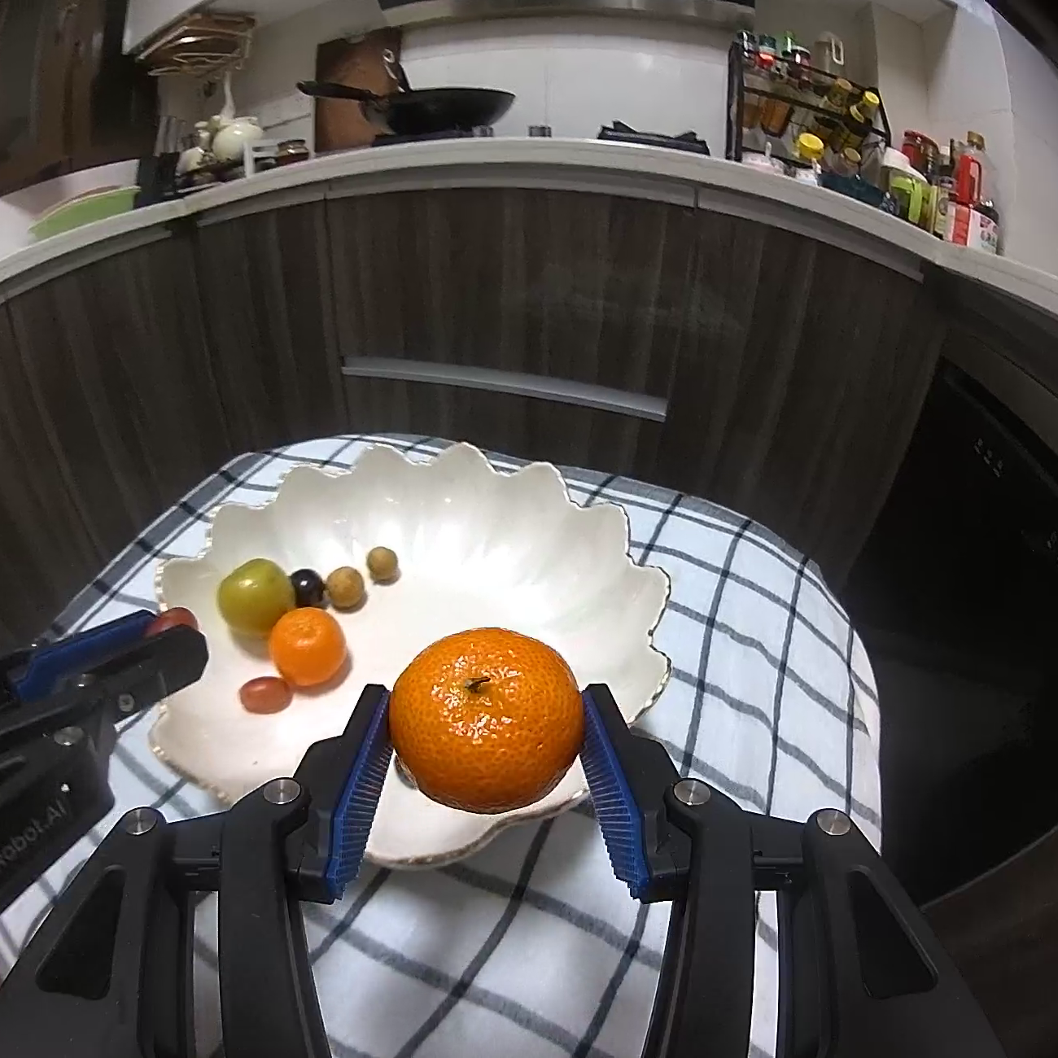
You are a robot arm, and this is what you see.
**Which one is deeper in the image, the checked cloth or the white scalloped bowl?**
The white scalloped bowl

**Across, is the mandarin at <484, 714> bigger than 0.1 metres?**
No

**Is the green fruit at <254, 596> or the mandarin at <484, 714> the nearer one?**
The mandarin

